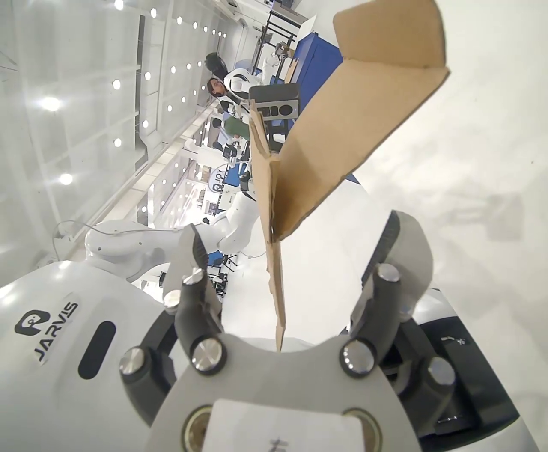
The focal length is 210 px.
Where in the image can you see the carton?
(343, 127)

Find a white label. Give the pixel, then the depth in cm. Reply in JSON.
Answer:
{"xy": [277, 428], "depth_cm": 4.1}

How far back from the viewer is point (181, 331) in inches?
2.63

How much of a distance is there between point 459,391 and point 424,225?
580 millimetres

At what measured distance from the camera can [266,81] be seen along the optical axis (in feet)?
6.452

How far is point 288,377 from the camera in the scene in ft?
0.166

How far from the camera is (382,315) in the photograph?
6.5cm

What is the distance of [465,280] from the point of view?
0.269 meters

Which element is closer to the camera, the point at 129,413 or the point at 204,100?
the point at 129,413

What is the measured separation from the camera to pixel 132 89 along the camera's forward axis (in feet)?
13.774

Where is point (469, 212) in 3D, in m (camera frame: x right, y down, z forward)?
(0.261, -0.006, 0.286)

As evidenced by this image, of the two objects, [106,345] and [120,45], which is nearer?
[106,345]

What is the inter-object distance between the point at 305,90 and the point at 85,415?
1330 mm

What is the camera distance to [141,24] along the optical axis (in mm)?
3923

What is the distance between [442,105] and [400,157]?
0.366 ft

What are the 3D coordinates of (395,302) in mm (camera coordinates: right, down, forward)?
(37, 28, 68)

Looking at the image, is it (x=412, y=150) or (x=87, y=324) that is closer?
(x=87, y=324)

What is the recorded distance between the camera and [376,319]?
6.4cm

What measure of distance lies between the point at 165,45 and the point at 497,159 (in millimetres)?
6955
